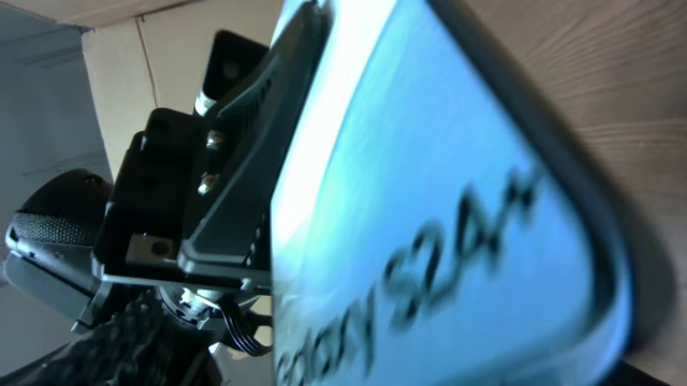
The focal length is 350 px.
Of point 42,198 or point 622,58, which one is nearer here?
point 42,198

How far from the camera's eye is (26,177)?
7.801ft

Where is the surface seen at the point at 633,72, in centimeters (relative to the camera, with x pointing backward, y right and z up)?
(-33.7, 28.6, 11.6)

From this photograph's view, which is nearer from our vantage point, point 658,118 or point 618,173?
point 658,118

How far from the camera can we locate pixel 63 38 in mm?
2252

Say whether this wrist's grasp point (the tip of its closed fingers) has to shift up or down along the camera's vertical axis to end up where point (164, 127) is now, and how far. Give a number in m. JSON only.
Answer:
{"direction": "up", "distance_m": 0.059}

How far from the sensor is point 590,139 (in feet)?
1.369

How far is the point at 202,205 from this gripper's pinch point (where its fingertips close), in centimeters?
5.4

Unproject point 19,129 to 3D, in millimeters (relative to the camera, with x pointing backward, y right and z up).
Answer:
(-2327, -2160, 419)

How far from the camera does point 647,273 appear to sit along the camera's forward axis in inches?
15.31

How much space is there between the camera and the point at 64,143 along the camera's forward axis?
237.2cm

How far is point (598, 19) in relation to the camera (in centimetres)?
36.1

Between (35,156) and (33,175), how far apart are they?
0.137 metres

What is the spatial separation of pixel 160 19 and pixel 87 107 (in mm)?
2115

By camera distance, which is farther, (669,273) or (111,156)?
(111,156)

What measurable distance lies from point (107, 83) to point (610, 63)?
2.938 feet

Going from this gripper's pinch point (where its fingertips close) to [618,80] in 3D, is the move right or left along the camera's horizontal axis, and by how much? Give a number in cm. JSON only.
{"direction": "right", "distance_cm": 28.7}

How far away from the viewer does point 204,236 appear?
0.107m

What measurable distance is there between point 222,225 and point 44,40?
118.85 inches

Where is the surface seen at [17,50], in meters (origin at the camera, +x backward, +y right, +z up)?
(-2.245, -2.093, 0.911)

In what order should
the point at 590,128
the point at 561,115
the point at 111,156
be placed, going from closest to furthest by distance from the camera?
the point at 590,128 < the point at 561,115 < the point at 111,156

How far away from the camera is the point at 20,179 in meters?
2.377

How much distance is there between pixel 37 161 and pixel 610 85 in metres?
3.098

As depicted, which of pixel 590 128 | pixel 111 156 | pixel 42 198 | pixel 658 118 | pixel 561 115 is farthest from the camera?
pixel 111 156

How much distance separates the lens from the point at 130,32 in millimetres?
741

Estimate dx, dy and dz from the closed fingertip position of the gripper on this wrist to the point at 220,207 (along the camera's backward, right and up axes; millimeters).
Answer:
(-10, -36, 30)

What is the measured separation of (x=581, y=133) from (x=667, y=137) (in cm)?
11.0
